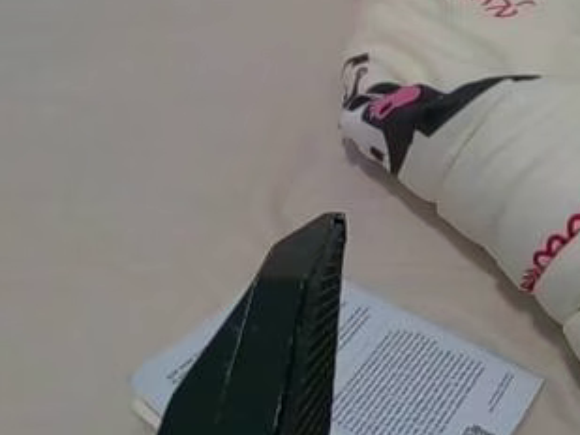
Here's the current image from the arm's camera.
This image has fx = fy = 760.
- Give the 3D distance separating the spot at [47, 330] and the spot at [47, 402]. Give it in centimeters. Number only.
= 5.2
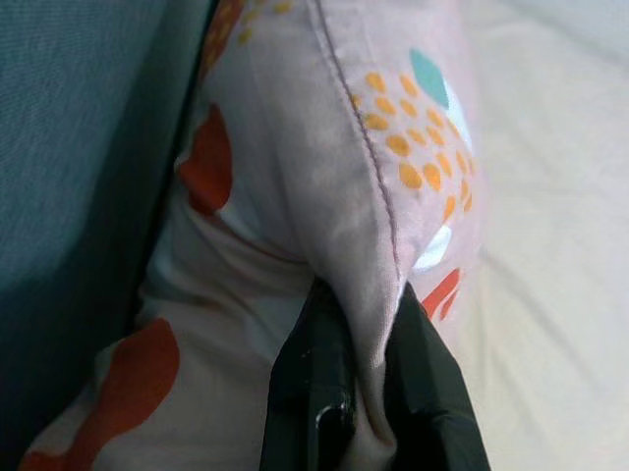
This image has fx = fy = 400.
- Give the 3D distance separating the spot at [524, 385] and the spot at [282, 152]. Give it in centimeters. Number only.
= 48.7
